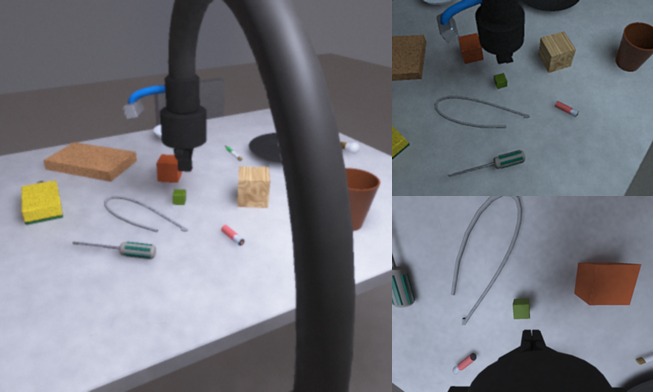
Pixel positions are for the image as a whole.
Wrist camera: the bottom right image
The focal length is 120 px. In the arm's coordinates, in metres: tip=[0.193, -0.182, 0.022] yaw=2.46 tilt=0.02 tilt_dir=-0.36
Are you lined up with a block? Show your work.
Block: pixel (521, 309)
Where the gripper would land: (529, 318)
Offset right in the image: about -0.012 m
Offset up in the image: about 0.016 m
Image right, in the arm's axes = (cos(yaw), sin(yaw)) = (cos(2.46), sin(2.46)) = (-0.777, 0.630)
Image up, in the arm's axes = (-sin(yaw), cos(yaw)) = (-0.630, -0.777)
Move = offset right * image right + offset up * image up = -0.012 * (-0.777, 0.630) + 0.016 * (-0.630, -0.777) = (-0.001, -0.020) m
Goal = tip + move = (0.193, -0.182) + (-0.001, -0.020) = (0.192, -0.202) m
Length of the move = sqrt((-0.001)^2 + (-0.020)^2) = 0.02002 m
Lined up (within 0.02 m)? 0.02002 >= 0.02, so no
